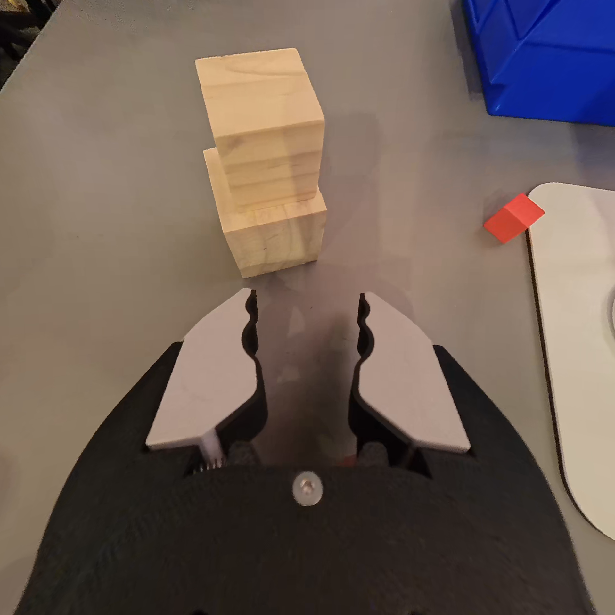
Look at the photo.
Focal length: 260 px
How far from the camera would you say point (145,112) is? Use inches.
That's 8.0 inches.
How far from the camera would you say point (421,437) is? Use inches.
That's 2.5 inches.
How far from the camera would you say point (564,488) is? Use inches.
That's 5.4 inches.
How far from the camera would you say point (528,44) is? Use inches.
That's 6.7 inches.
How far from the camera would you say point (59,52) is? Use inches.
That's 8.6 inches.
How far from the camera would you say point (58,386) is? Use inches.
That's 5.5 inches.
